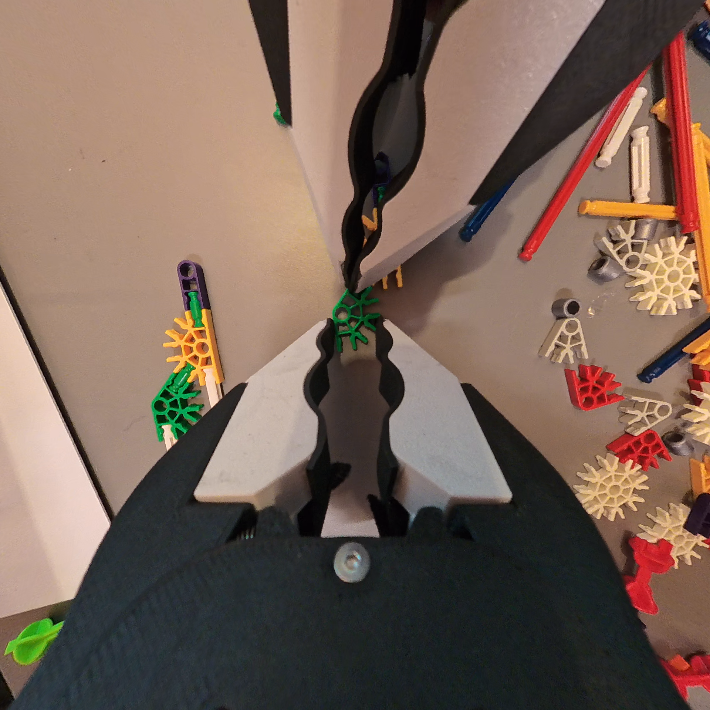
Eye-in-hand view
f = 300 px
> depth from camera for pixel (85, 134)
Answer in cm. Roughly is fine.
14 centimetres
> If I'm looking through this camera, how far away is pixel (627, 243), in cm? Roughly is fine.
14 centimetres
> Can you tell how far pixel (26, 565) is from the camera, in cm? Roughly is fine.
17 centimetres
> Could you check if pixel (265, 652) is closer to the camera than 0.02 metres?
no
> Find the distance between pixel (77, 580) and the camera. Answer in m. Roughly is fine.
0.17 metres
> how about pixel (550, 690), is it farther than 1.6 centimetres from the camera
yes
